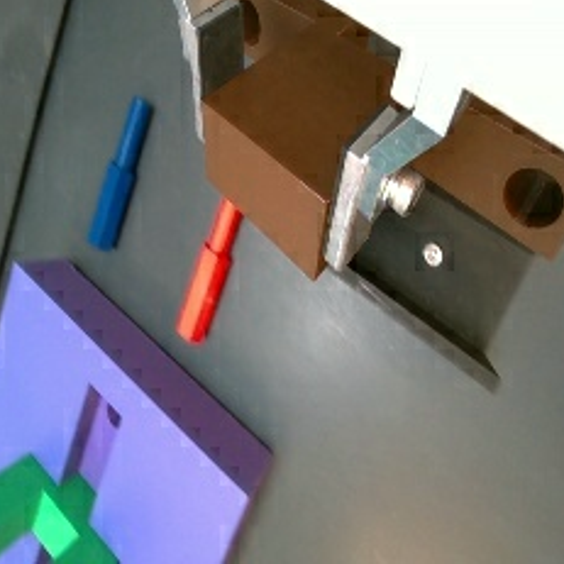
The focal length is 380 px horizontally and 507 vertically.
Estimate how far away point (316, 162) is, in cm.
13.5
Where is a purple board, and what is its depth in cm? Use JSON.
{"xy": [74, 382], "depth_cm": 28.8}
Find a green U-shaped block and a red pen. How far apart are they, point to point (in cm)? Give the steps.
Green U-shaped block: at (23, 496), depth ≈ 28.0 cm
Red pen: at (208, 282), depth ≈ 28.3 cm
Offset in the image plane ≈ 18.2 cm
Depth offset = 28.3 - 28.0 = 0.3 cm
Straight-line distance = √(offset in the image plane² + depth offset²) = √(18.2² + 0.3²) = 18.2 cm
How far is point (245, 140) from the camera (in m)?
0.144
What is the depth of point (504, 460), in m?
0.234
